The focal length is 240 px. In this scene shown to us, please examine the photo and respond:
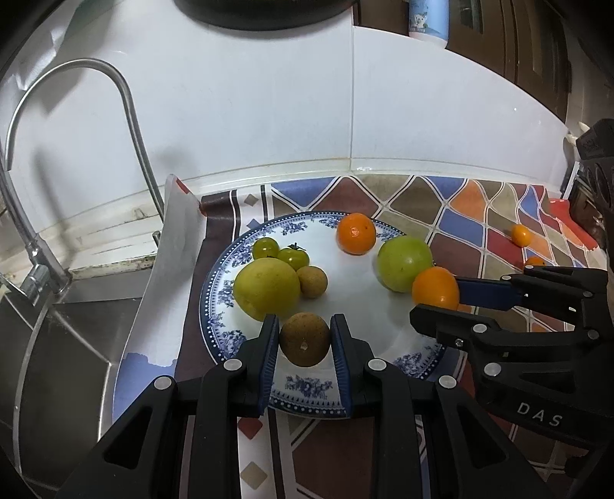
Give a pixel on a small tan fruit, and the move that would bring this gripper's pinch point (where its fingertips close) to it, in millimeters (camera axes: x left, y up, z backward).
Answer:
(312, 281), offset (-6, 18, -56)

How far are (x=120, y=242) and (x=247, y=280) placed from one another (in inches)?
10.81

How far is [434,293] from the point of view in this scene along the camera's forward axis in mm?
121

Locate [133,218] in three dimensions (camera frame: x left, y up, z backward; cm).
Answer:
(24.9, 6.1, -27.6)

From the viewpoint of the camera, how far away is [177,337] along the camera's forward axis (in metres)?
0.173

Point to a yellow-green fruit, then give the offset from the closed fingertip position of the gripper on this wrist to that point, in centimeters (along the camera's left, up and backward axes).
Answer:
(267, 288), offset (2.5, 1.6, -2.6)

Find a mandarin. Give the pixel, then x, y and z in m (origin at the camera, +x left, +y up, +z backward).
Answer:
[356,233], at (-0.048, 0.025, -0.215)

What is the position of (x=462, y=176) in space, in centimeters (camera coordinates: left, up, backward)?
(-25.4, 13.6, -30.0)

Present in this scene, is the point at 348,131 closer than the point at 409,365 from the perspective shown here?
No

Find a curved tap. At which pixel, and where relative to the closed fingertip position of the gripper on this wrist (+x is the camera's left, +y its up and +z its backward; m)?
[131,114], offset (0.144, 0.156, 0.003)

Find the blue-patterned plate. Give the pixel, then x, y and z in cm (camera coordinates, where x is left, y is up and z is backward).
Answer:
(307, 397), at (-0.2, -8.5, -12.9)

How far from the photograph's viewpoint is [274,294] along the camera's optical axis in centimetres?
15.8

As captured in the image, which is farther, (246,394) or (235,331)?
(235,331)

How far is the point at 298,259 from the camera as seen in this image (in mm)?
205

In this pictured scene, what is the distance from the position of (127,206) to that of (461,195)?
0.506 meters

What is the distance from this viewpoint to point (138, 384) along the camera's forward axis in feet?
0.441

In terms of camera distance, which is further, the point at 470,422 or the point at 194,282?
the point at 194,282

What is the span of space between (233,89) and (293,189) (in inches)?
5.66

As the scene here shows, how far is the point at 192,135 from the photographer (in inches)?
9.21

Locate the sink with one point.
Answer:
(58,346)

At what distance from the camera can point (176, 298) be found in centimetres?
19.3

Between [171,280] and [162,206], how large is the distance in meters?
0.074

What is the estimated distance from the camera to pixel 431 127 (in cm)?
26.2
